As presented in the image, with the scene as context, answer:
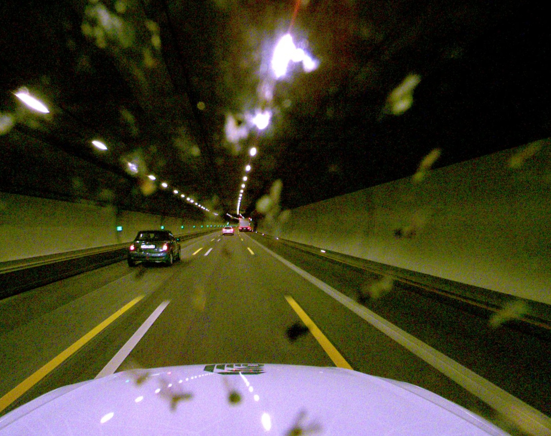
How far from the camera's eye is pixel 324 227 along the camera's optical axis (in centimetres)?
2386

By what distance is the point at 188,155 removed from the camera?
1929 centimetres

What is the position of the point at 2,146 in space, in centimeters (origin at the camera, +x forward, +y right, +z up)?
(1289, -1045, 271)

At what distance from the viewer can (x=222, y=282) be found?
9.76 metres

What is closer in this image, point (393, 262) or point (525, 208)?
point (525, 208)

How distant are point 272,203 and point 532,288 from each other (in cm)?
4049

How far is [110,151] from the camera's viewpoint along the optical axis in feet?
53.5

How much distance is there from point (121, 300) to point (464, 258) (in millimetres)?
8157

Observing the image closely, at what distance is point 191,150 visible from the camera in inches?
716

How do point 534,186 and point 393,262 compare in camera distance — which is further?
point 393,262

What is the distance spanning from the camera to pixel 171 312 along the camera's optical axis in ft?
20.6

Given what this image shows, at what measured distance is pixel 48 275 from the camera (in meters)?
9.25

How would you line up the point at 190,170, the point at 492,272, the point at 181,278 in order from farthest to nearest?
1. the point at 190,170
2. the point at 181,278
3. the point at 492,272

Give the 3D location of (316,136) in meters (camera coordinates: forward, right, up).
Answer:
(15.49, 1.58, 3.27)

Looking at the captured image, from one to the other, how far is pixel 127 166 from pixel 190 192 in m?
18.9

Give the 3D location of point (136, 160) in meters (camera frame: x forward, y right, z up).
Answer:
(19.07, -7.53, 3.04)

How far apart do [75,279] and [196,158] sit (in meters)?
11.3

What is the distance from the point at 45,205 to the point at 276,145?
490 inches

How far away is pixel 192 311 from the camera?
662 cm

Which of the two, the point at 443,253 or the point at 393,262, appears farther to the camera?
the point at 393,262

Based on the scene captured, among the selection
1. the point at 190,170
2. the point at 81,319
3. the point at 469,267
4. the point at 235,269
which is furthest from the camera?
the point at 190,170

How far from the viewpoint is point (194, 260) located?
52.5 feet

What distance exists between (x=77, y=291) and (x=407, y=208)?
411 inches
